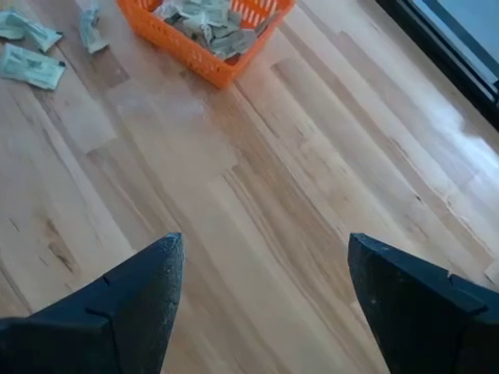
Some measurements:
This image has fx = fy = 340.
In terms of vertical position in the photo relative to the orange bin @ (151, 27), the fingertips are further down.
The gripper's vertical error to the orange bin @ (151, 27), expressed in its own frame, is 0.087 meters up.
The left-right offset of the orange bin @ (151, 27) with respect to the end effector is 0.094 meters to the left.
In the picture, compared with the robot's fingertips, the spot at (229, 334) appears lower.
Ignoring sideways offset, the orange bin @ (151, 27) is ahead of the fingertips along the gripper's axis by 0.264 meters.
